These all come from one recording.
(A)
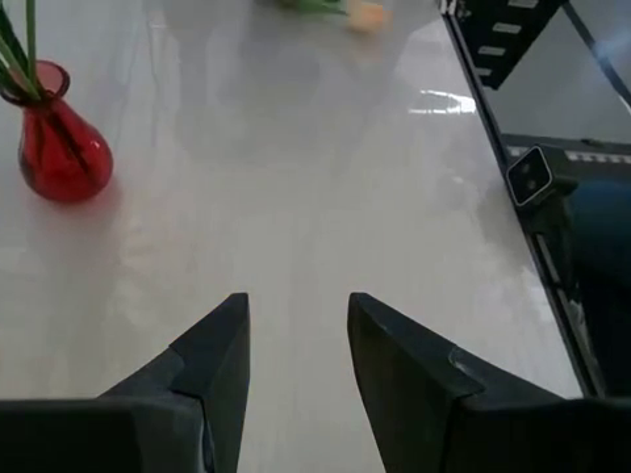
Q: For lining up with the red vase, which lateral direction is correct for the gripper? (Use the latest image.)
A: left
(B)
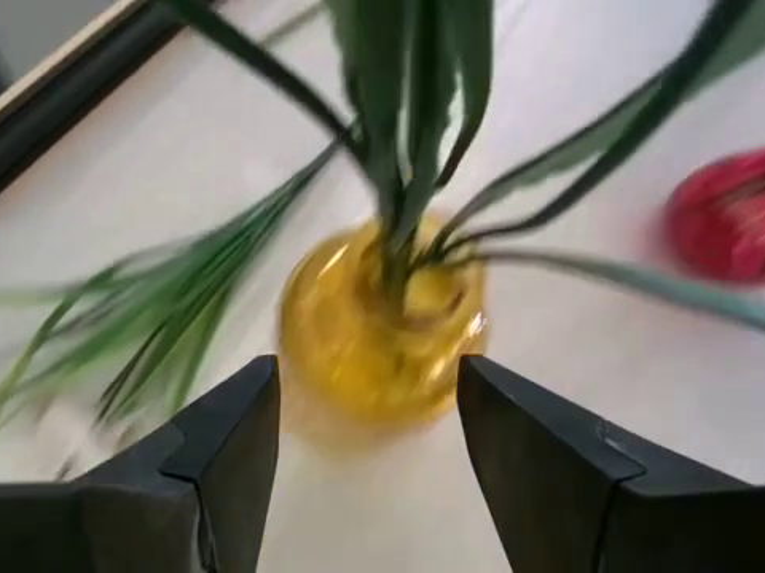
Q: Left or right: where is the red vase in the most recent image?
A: right
